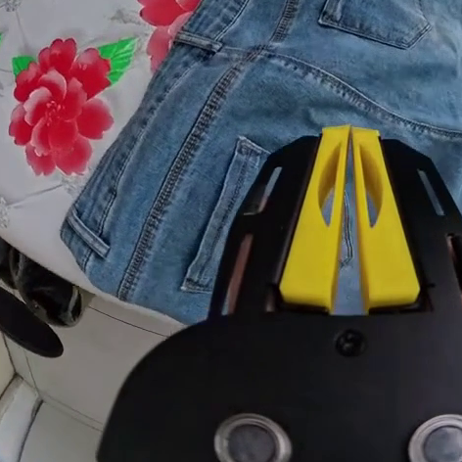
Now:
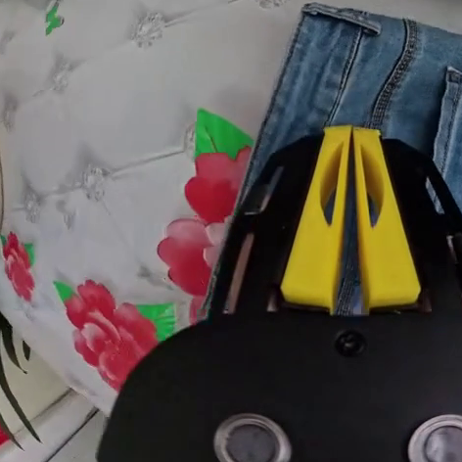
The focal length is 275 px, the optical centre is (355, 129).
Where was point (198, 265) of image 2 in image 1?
[168, 1]
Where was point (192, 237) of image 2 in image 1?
out of view
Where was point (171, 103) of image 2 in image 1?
out of view
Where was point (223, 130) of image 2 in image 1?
out of view
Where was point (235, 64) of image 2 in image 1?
out of view
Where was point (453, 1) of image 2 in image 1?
out of view
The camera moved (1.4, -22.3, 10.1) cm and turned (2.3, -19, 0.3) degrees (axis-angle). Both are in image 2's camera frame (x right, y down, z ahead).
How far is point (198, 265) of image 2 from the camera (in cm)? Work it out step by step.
Same point in image 1: (168, 1)
Lens distortion: too large to triangulate
Estimated depth ≈ 17.6 cm
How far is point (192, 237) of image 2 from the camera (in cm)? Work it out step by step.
Same point in image 1: out of view, so can't triangulate
Estimated depth ≈ 17.8 cm
